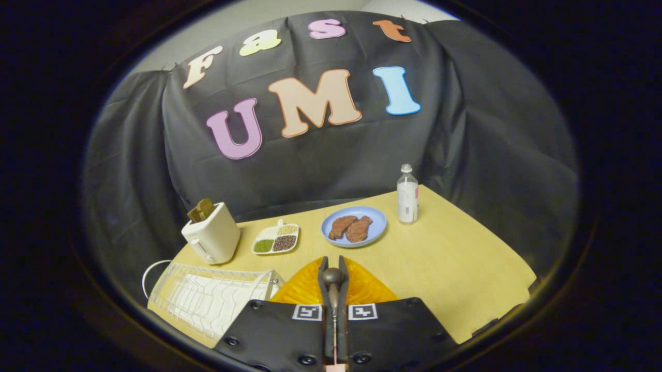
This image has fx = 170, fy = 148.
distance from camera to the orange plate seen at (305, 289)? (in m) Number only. 0.084
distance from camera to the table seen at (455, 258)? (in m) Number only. 0.292
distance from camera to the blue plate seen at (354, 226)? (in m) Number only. 0.489
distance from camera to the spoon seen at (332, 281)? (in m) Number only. 0.092
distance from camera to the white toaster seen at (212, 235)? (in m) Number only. 0.391
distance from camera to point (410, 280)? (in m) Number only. 0.283
